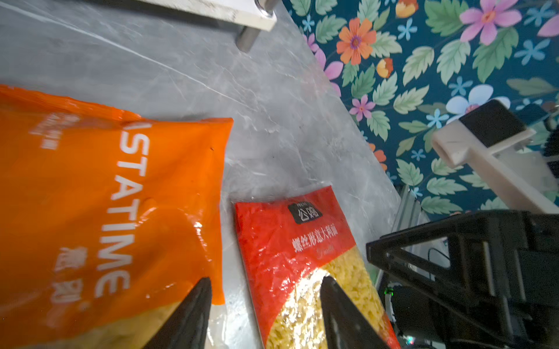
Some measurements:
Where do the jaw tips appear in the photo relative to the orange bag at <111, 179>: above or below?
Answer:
below
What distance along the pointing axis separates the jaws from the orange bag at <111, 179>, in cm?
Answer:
4.9
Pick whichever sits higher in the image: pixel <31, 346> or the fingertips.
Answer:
the fingertips
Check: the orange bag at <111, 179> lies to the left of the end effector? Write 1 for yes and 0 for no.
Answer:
1
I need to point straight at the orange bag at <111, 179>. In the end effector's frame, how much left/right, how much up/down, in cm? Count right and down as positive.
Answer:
(-10.2, -2.9)
